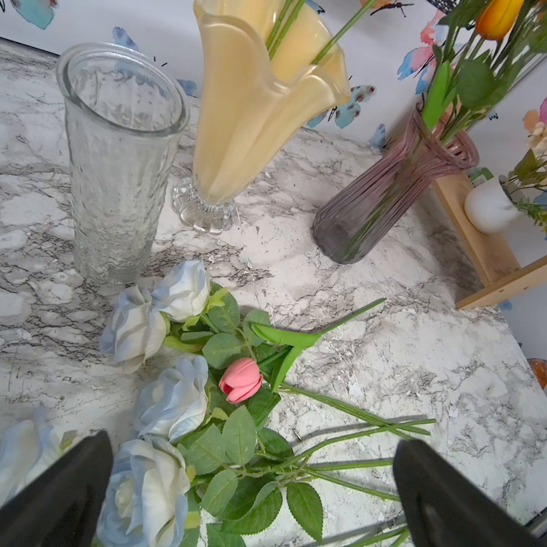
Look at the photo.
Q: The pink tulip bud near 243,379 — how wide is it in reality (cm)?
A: About 3.8 cm across.
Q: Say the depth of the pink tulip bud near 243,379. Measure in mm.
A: Estimated at 280 mm.
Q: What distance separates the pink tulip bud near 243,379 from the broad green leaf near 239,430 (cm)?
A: I get 4.0 cm.
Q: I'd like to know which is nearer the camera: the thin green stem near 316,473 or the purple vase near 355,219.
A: That would be the thin green stem.
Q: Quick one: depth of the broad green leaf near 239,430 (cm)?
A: I'd estimate 26.6 cm.
